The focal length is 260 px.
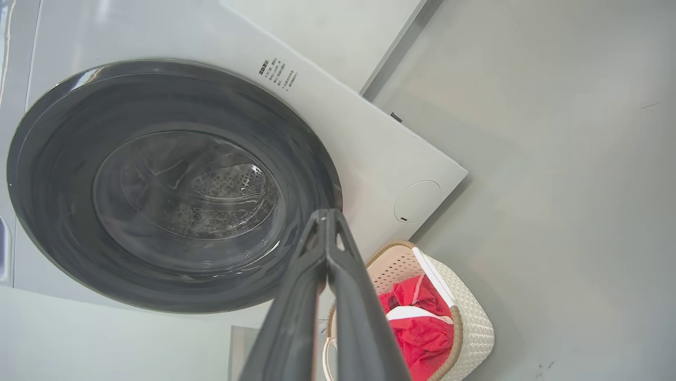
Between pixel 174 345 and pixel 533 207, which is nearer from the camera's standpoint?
pixel 533 207

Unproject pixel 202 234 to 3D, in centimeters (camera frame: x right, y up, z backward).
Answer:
(-28.2, -4.8, -53.3)

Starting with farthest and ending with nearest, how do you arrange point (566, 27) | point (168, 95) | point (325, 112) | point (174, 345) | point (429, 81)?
point (174, 345), point (429, 81), point (566, 27), point (325, 112), point (168, 95)

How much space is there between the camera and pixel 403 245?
0.477m

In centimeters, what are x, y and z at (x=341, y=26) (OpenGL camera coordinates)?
(1.1, 64.1, -89.0)

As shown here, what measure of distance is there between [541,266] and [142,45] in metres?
0.674

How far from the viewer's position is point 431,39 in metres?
0.926

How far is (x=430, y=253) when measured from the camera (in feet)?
2.041

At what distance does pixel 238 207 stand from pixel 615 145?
0.664 meters

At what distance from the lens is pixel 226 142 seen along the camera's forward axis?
40.7 cm

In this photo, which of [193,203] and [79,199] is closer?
[79,199]

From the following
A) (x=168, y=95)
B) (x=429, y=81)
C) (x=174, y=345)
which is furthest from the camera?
(x=174, y=345)

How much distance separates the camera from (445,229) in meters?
0.611

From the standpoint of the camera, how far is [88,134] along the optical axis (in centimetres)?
33.3

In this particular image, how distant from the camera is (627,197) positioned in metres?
0.365

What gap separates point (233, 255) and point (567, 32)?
2.793 ft

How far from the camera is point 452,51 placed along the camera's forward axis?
2.651 ft

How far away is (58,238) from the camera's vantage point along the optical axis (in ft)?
1.277

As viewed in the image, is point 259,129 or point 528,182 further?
point 528,182

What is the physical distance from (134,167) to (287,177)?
243 mm

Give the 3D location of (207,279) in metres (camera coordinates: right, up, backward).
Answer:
(-0.281, -0.146, -0.552)

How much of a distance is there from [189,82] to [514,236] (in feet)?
1.922

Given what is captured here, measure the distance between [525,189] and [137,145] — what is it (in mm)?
677
